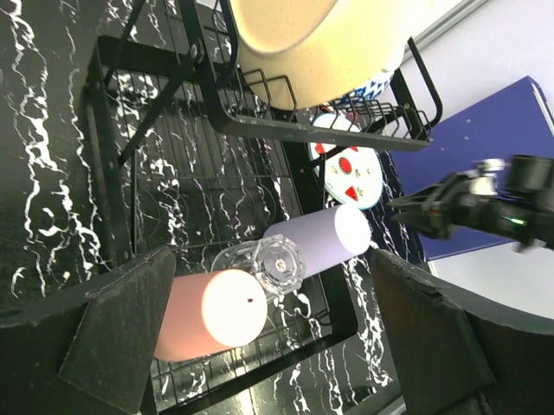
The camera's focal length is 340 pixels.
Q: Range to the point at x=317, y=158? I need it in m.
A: about 0.556 m
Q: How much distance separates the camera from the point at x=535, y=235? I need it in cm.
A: about 43.9 cm
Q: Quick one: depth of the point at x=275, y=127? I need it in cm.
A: about 22.5 cm
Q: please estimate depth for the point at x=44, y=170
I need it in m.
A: about 0.354 m
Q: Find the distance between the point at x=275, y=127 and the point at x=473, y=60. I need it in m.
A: about 0.747 m
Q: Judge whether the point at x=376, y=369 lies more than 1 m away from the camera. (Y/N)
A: N
